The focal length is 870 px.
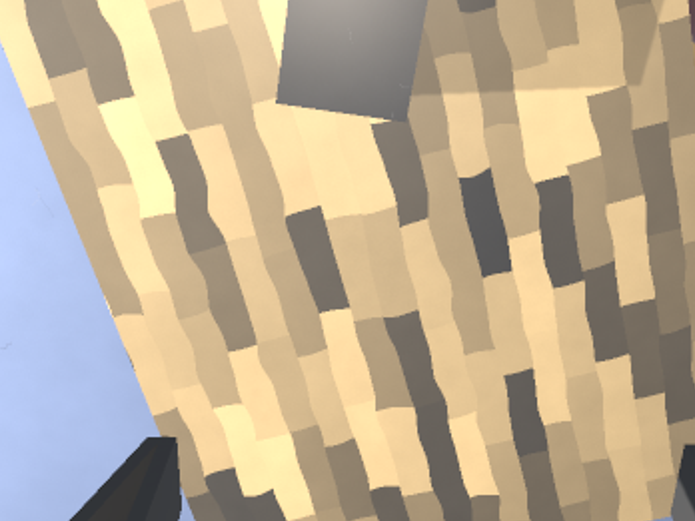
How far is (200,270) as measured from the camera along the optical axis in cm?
47.2

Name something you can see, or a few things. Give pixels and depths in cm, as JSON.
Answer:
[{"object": "cube", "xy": [350, 40], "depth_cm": 37.2}]

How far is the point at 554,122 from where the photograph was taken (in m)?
0.45

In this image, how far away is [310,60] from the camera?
37.5cm

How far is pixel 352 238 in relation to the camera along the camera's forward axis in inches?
18.41

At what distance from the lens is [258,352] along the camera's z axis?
492mm

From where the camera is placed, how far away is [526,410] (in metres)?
0.51

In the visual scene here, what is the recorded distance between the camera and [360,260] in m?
0.47

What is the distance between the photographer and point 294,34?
0.37m
